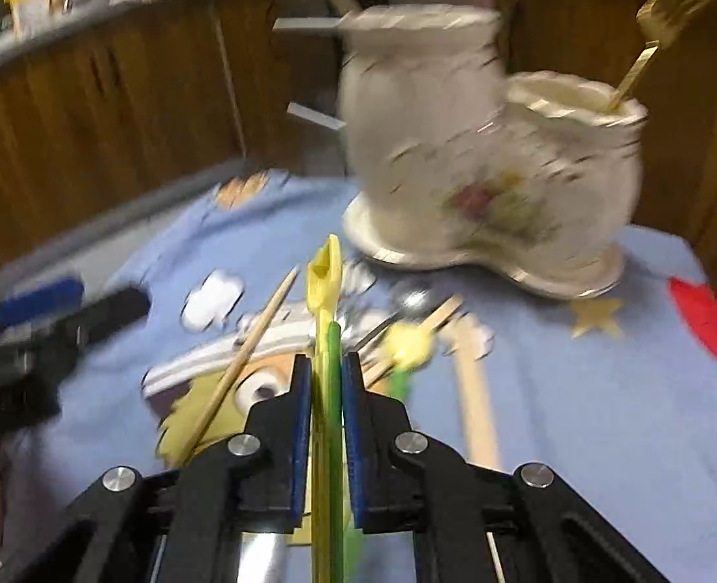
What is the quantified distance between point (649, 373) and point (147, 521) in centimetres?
24.0

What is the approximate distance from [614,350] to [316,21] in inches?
28.75

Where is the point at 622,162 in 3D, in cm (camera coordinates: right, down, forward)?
(14.2, -6.5, 17.2)

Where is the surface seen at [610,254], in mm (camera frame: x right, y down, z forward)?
(164, -21, 224)

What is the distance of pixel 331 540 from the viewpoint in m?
0.086

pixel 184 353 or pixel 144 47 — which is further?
pixel 144 47

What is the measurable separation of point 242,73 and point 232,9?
220 mm

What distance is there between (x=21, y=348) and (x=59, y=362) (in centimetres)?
1.5

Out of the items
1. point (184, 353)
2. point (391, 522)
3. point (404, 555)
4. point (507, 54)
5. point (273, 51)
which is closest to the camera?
point (391, 522)

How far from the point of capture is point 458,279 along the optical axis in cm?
25.2

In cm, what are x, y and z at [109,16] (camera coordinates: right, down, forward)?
(-73.3, -82.5, 82.3)

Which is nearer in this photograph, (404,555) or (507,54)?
(404,555)

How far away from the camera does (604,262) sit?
22.0 cm

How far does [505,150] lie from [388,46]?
0.078 m

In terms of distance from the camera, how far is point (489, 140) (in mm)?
189

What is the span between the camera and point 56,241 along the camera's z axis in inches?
43.79

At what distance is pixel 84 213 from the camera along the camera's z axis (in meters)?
1.136

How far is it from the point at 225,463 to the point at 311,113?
87.3 centimetres

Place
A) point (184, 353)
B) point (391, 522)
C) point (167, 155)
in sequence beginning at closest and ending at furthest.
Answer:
point (391, 522)
point (184, 353)
point (167, 155)

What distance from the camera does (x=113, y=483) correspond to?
61mm

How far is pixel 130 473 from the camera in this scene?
0.064 meters

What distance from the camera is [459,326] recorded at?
225mm
